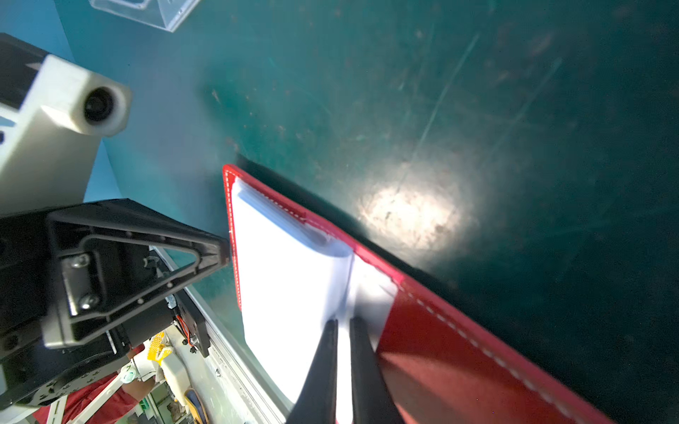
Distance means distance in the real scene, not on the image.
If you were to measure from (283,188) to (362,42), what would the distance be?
6.1 cm

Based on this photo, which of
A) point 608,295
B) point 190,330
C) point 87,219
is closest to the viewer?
point 608,295

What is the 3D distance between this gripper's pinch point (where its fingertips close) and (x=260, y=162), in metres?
0.079

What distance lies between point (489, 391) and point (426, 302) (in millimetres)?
26

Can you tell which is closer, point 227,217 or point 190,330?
point 227,217

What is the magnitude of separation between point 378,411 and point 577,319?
1.94 inches

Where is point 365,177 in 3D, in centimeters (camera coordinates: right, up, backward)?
(0.8, 0.8, -7.5)

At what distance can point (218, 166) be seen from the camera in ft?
0.448

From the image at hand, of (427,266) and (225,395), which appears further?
(225,395)

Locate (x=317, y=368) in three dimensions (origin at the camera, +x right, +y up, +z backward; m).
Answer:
(-0.007, -0.049, -0.075)

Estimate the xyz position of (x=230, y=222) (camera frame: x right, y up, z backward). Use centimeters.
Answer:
(-6.5, -1.1, -14.1)

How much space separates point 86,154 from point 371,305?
0.577ft

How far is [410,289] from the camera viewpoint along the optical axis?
7.0cm

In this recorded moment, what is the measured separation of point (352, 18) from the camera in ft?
0.208

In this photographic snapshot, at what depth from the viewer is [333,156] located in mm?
81

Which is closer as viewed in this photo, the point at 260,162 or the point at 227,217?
the point at 260,162

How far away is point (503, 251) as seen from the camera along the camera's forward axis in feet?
0.183

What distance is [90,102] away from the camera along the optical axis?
0.392 feet

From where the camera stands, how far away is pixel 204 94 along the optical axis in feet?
0.408

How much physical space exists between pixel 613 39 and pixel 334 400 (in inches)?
3.83

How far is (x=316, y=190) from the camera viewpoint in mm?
91

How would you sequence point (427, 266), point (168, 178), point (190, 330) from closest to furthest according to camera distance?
point (427, 266) < point (168, 178) < point (190, 330)

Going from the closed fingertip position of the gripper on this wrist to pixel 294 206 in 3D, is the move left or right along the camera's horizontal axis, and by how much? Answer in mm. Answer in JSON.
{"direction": "left", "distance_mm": 18}

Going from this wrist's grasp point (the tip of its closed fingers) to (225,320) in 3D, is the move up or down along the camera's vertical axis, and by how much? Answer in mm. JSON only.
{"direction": "down", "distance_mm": 56}

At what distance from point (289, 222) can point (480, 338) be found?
0.069m

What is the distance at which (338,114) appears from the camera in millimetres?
75

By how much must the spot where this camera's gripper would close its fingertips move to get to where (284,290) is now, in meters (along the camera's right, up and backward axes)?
(-0.024, 0.016, -0.006)
